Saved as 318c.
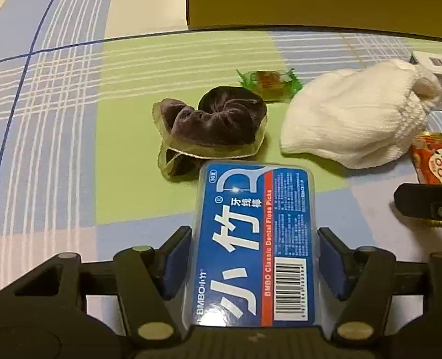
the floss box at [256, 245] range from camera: 0.132 m
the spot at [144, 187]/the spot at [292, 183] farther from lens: the spot at [144, 187]
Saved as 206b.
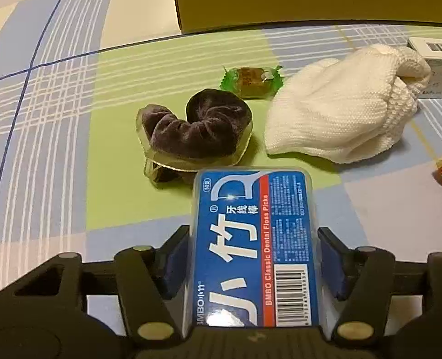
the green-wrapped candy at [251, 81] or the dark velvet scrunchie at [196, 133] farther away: the green-wrapped candy
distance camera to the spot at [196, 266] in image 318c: 0.129 m
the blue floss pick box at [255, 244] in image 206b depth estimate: 0.132 m
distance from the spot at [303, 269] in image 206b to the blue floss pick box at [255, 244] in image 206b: 0.021 m
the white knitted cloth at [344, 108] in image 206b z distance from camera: 0.162 m
